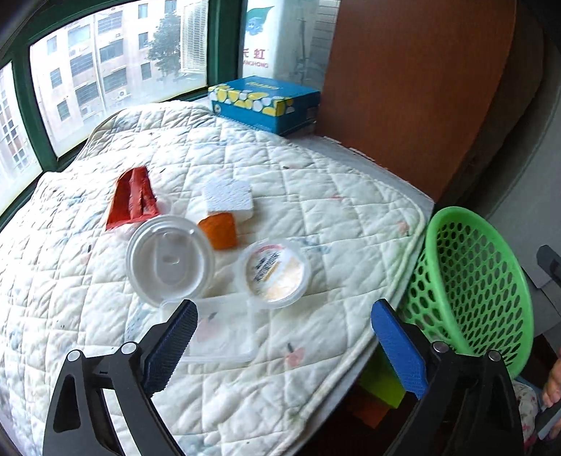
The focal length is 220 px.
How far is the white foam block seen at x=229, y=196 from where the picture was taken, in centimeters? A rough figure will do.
27
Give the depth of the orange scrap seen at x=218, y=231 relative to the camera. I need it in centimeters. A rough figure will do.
24
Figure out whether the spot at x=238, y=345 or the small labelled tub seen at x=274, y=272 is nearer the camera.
spot at x=238, y=345
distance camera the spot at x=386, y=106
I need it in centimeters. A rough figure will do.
32
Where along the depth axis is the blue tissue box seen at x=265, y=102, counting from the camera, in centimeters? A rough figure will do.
38
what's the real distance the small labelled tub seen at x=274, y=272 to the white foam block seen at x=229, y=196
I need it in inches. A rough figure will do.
4
